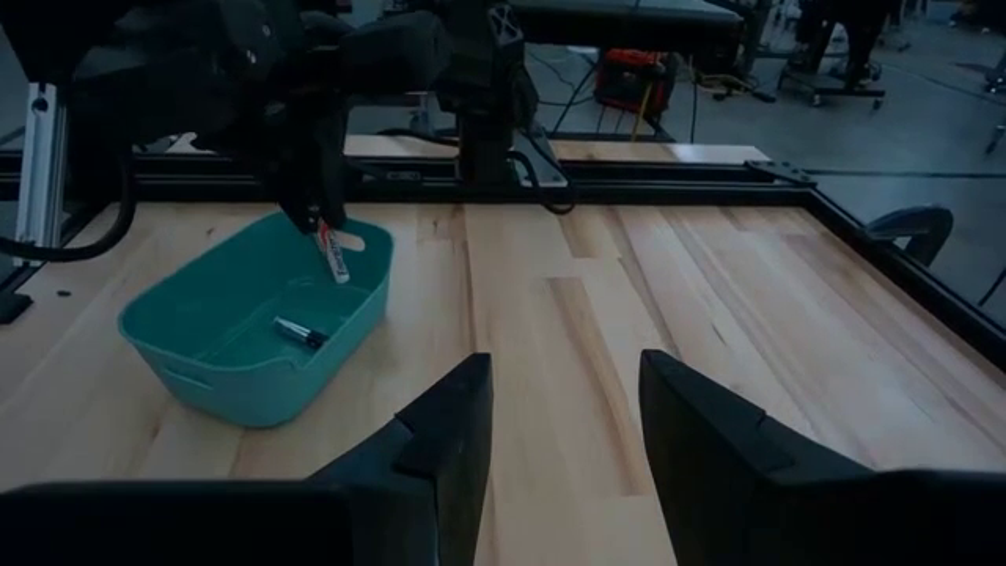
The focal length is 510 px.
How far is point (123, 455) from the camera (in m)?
0.270
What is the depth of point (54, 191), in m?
0.410
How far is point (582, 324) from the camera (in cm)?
38.5
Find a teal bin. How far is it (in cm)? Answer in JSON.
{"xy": [228, 291], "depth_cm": 33.9}
